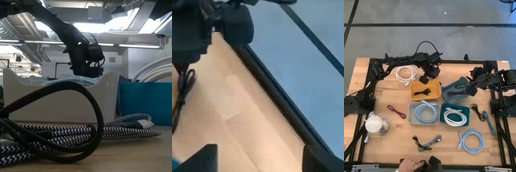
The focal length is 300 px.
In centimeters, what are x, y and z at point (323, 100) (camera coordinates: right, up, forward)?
(37.6, -8.7, 175.0)

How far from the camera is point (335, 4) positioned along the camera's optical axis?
2.335 metres

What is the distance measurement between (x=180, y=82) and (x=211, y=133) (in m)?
0.094

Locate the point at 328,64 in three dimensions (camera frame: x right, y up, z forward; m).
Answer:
(0.441, 0.135, 1.934)

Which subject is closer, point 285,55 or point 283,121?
point 283,121

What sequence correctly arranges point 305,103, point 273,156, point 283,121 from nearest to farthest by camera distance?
point 273,156
point 283,121
point 305,103

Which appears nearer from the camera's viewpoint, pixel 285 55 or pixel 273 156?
pixel 273 156

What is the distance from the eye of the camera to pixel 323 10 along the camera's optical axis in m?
2.246

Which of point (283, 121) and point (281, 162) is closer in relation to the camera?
point (281, 162)

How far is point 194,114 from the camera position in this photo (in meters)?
0.445

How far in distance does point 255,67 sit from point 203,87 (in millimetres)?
102

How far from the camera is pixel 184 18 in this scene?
0.331 meters

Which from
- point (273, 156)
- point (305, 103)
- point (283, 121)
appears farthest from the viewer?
point (305, 103)

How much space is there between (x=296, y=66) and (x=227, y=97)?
4.520ft

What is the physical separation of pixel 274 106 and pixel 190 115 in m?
0.146

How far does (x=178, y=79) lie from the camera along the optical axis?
468 mm

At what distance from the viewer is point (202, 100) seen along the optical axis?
0.464m

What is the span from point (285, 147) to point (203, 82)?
169 millimetres

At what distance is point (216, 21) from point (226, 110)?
155mm

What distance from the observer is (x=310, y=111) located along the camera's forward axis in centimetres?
166.6

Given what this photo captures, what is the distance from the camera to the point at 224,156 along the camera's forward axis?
42.4cm

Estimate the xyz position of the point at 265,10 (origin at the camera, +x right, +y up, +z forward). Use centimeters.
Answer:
(4.3, 49.9, 201.6)

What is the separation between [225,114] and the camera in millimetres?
465
